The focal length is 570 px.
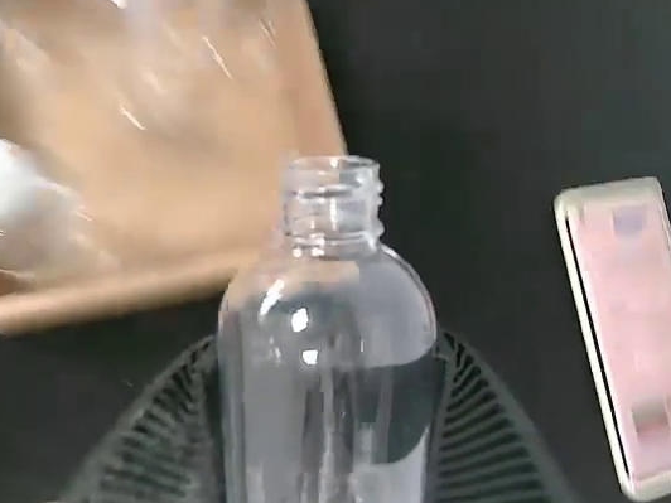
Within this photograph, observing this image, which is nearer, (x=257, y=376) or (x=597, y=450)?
(x=257, y=376)

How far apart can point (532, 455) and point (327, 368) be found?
39 millimetres

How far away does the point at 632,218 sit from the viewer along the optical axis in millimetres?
329

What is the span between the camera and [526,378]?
300mm

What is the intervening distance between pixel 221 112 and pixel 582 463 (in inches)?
10.26

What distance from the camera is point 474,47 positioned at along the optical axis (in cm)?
33.2

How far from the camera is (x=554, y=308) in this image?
0.31 metres

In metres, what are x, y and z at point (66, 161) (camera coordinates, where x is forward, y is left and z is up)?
(0.264, 0.121, 0.040)

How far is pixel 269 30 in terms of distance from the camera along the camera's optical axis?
11.67 inches

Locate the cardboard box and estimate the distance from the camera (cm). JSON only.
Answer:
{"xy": [145, 219], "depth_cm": 26.7}

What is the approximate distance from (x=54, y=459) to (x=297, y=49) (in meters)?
0.21

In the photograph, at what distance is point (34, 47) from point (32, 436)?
0.570 ft

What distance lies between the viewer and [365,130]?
30.1cm

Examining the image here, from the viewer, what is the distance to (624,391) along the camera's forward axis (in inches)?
12.48

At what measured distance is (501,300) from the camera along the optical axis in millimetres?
303

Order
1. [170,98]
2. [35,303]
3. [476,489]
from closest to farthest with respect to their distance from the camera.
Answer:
[476,489], [35,303], [170,98]

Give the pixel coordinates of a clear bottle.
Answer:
(327, 334)

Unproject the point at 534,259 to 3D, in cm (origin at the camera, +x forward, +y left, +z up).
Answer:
(31.2, -10.9, -0.4)

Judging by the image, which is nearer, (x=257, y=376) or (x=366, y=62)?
(x=257, y=376)

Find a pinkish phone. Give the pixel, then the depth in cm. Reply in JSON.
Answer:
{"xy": [636, 334], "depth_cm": 32.3}
